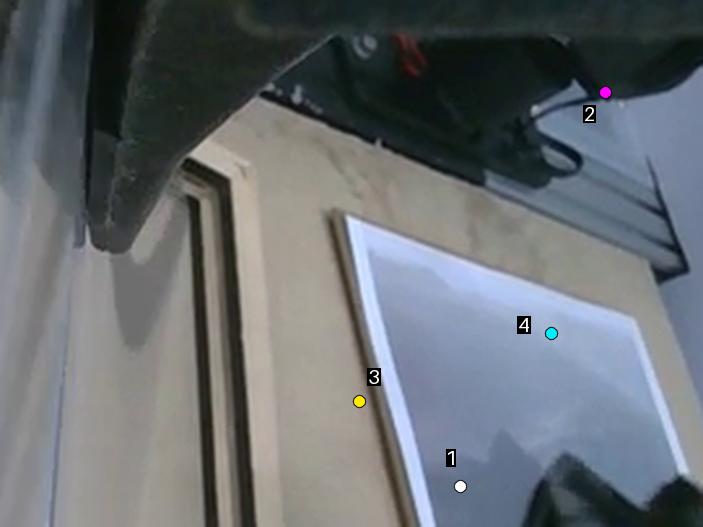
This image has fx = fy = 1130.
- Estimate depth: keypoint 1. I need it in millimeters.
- Relative to the camera, keypoint 1 sits at a depth of 534 mm.
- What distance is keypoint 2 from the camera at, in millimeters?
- Measured from the camera, keypoint 2 is 640 mm away.
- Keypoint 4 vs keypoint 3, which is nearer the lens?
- In this photo, of keypoint 4 and keypoint 3, the one closer to the camera is keypoint 3.
